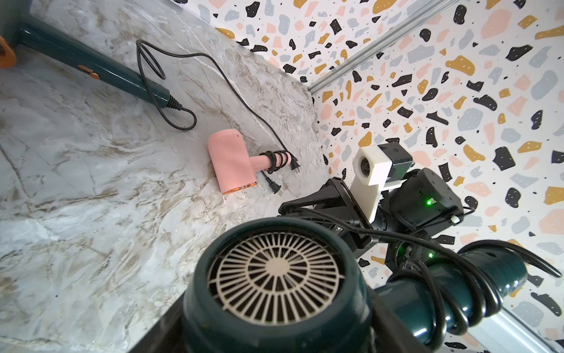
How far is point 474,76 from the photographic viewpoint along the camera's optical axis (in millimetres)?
559

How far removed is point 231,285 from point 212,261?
14 millimetres

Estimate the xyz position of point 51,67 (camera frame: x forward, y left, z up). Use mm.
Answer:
(266, 305, 147)

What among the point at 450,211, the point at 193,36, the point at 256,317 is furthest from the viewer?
the point at 193,36

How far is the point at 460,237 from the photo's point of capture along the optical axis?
59.5 cm

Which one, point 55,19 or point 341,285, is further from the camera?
point 55,19

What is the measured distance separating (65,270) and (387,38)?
945mm

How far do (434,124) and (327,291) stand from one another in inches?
29.60

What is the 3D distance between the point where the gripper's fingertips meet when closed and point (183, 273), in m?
0.307

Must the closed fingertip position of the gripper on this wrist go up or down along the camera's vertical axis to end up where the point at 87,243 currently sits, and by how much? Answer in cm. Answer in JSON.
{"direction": "down", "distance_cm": 2.3}

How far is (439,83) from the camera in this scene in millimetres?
607

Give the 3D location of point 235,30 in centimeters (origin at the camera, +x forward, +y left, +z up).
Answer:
(54.1, 11.8, 39.1)

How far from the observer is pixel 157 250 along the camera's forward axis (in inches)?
12.46

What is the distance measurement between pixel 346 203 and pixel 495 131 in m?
0.608

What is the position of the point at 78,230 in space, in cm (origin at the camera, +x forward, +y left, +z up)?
(25.5, 25.9, -5.7)

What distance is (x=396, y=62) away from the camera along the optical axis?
67.1 centimetres

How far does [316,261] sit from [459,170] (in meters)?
0.733

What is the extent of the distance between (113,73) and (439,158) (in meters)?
0.814

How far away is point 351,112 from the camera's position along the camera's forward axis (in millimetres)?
771

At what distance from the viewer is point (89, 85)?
292mm

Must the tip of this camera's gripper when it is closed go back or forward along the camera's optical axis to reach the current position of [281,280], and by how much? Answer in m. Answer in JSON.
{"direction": "back", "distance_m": 0.019}

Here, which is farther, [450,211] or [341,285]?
[450,211]

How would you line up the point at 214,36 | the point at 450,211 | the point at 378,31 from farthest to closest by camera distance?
the point at 378,31 → the point at 214,36 → the point at 450,211

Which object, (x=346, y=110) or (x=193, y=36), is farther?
(x=346, y=110)

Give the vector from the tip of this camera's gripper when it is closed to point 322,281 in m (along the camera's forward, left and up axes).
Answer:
(-0.020, -0.017, 0.016)

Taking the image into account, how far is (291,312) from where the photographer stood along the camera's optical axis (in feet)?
0.206

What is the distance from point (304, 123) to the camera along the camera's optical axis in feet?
2.409
